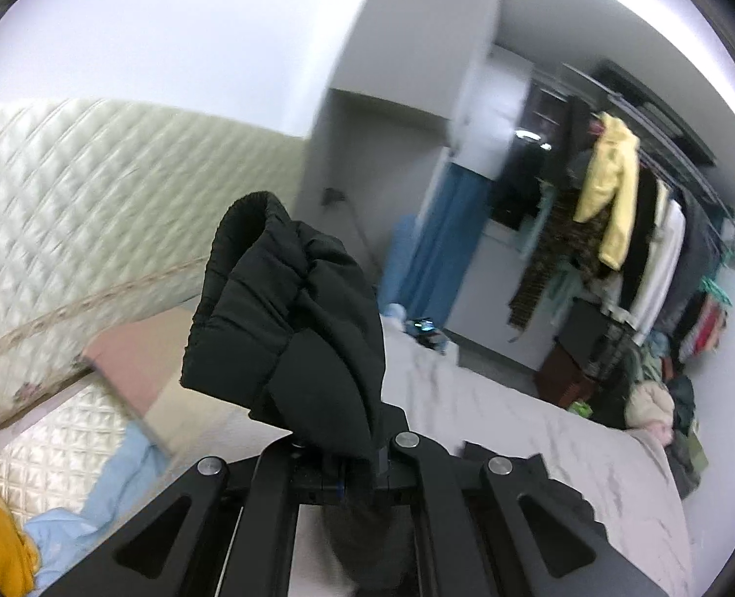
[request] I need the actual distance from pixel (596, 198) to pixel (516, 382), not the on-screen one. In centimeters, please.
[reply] Somewhere around 160.4 centimeters.
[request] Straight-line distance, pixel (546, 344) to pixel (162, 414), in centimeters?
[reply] ~261.0 centimeters
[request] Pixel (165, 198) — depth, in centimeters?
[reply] 48.2 centimeters from the camera.
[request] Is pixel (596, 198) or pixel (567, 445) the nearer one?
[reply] It looks like pixel (567, 445) is nearer.
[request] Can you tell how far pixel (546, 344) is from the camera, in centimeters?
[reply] Somewhere near 221.3 centimeters.
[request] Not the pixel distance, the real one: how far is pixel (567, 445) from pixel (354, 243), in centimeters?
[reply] Approximately 123.5 centimeters.
